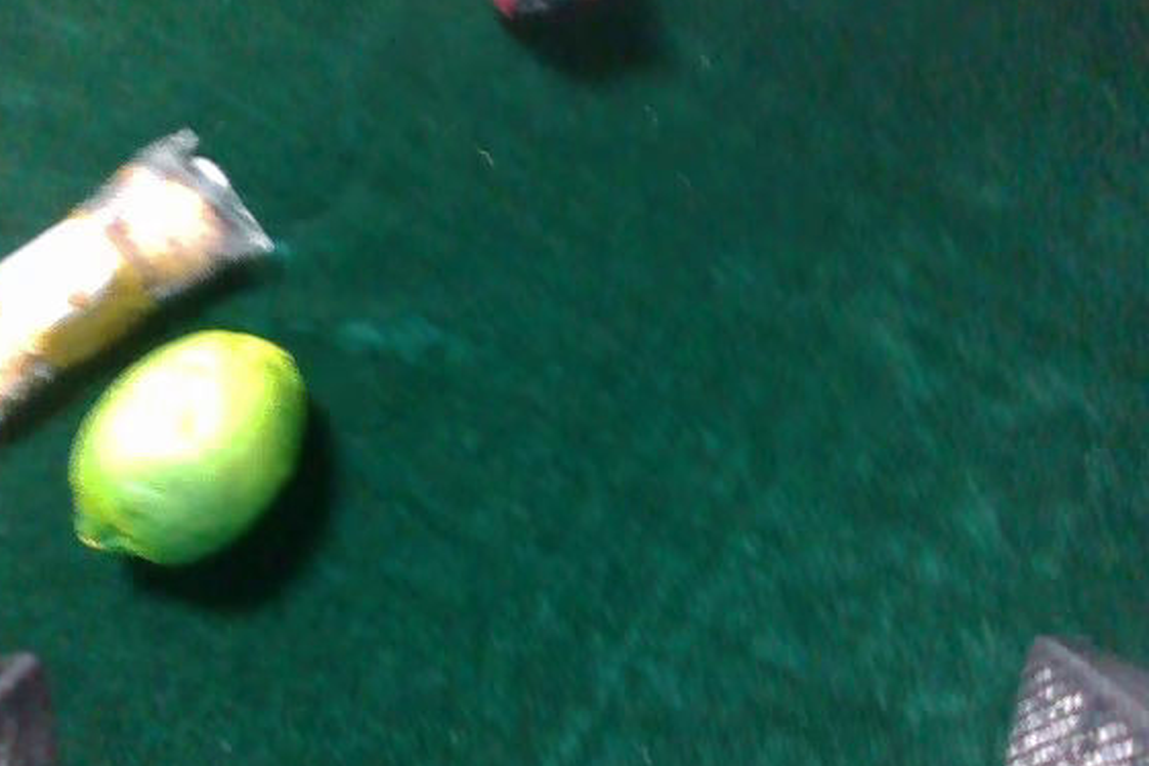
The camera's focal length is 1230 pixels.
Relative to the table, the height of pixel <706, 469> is 0.000m.
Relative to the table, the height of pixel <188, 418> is 0.059m.
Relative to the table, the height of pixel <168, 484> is 0.057m.
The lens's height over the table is 0.453m.
